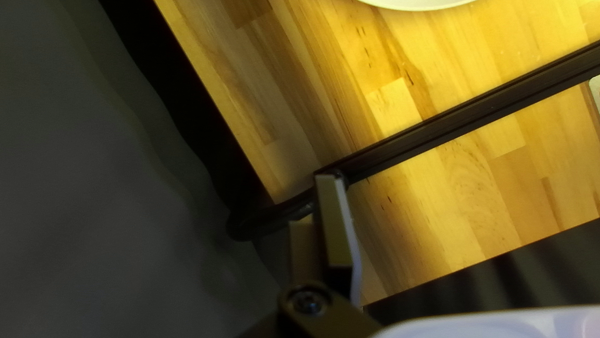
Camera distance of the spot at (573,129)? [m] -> The depth is 0.485 m.
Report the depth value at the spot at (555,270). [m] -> Roughly 0.529 m.
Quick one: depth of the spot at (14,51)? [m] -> I'd say 0.429 m.
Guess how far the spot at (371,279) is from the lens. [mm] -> 542 mm.
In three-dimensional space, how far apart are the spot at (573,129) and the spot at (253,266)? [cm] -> About 35.2 cm, straight-line.
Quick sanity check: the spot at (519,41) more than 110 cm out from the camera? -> no
